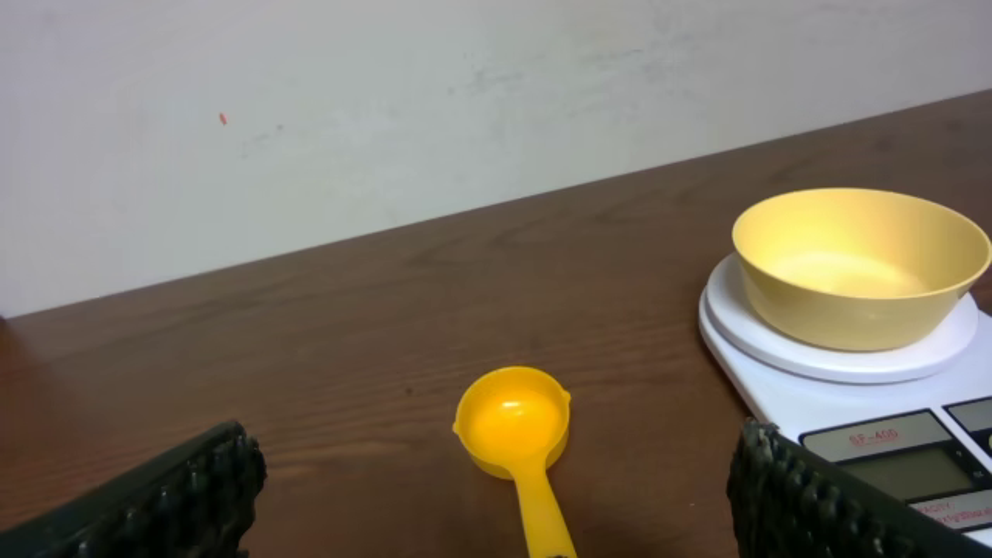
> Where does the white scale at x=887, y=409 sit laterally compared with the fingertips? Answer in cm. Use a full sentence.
To line the gripper up with the white scale at x=887, y=409, it needs to move 19.5 cm right.
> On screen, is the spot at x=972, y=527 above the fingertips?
No.
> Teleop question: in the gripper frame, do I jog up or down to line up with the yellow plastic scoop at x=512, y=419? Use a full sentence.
For pointing at the yellow plastic scoop at x=512, y=419, the required vertical shift in the gripper frame is down.
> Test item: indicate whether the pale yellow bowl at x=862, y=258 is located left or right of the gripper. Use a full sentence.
The pale yellow bowl at x=862, y=258 is positioned to the gripper's right.
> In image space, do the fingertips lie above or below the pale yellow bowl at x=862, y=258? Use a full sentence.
The fingertips appear below the pale yellow bowl at x=862, y=258 in the image.
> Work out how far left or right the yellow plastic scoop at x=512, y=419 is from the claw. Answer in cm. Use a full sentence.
Centering the tool tip on the yellow plastic scoop at x=512, y=419 calls for a sideways translation of 0.8 cm right.
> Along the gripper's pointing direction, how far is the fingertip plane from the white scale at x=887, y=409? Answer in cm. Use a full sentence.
To be level with the white scale at x=887, y=409, the gripper must still advance 12.5 cm.
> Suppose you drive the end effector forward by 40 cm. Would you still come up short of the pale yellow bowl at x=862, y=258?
No.
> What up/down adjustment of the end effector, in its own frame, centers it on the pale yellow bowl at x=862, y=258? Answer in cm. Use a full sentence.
For the arm to point straight at the pale yellow bowl at x=862, y=258, its up/down shift in the end effector's frame is 5.3 cm down.
